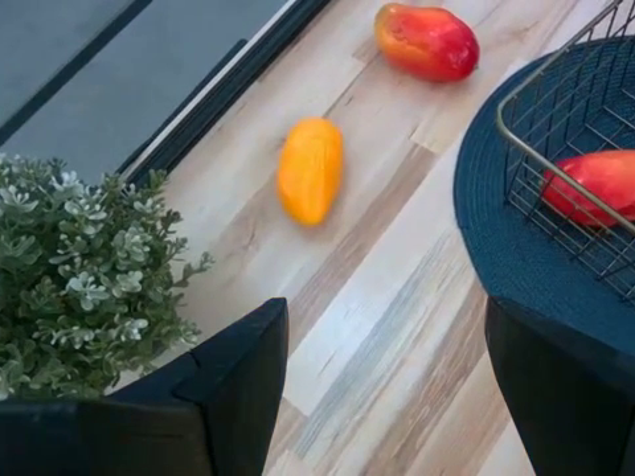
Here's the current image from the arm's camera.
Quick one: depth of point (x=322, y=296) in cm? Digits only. 39.3
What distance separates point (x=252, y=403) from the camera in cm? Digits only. 7.8
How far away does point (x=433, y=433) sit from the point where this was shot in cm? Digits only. 33.7
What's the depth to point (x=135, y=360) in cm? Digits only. 26.5
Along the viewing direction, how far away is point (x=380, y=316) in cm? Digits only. 37.8
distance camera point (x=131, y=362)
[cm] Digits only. 26.4
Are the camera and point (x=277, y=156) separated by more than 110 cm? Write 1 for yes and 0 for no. 0
